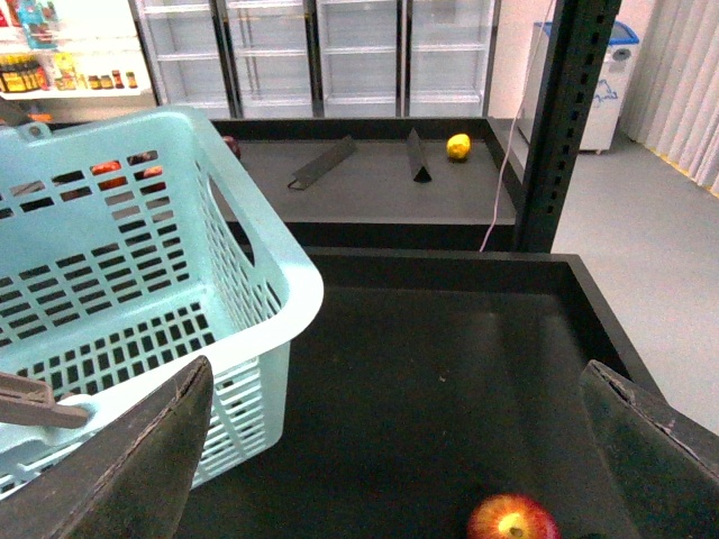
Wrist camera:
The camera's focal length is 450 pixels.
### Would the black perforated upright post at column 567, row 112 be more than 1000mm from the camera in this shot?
no

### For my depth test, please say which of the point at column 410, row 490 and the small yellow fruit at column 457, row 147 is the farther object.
small yellow fruit at column 457, row 147

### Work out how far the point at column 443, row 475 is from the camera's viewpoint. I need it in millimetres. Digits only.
511

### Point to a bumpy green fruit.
not found

